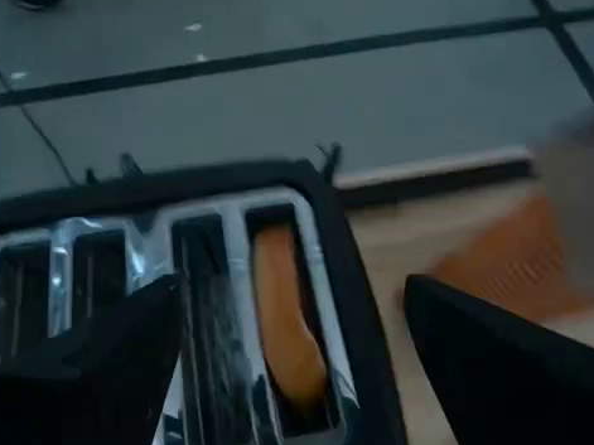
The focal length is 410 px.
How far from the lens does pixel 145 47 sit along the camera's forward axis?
1.558 metres

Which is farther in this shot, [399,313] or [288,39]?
[288,39]

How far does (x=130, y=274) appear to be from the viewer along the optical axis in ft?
0.737

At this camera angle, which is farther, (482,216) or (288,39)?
(288,39)

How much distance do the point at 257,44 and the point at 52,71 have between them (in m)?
0.795

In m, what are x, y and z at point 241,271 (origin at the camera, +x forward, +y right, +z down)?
(0.225, -0.031, 0.027)

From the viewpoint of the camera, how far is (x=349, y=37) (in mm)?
1664

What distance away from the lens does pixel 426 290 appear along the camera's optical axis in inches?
3.89

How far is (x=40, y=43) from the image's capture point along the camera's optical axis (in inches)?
60.20

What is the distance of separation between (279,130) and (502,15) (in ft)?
3.678

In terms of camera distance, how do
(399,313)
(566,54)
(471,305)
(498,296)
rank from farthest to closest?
(566,54), (399,313), (498,296), (471,305)

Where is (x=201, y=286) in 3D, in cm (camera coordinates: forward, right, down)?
(22.4, -5.4, 3.6)

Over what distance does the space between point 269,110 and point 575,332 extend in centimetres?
128.0

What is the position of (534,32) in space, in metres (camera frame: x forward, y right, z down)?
(1.768, 0.982, -0.792)

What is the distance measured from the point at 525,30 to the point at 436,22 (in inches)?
14.67

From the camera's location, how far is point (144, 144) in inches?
54.94

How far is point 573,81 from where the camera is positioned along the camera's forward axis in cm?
167.6

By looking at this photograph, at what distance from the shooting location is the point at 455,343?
87 millimetres

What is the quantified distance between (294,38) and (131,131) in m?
0.743

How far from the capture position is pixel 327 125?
4.927 ft

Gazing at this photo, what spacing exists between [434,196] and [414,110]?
48.70 inches

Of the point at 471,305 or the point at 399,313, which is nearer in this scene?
the point at 471,305

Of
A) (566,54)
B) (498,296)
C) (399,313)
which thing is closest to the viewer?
(498,296)
